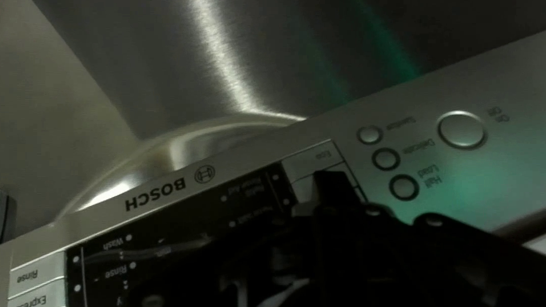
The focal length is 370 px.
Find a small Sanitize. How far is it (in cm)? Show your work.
Pixel: (370, 134)
Edges: (357, 137), (382, 133)
Size in the image = √((382 - 357)² + (137 - 133)²) = 25 px
True size ≈ 1.3 cm
Distance from the camera = focal length × true size / size in the image = 370 × 1.3 / 25 = 19.2 cm
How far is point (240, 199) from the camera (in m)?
0.185
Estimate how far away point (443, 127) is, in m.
0.186
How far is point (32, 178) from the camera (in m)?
0.256
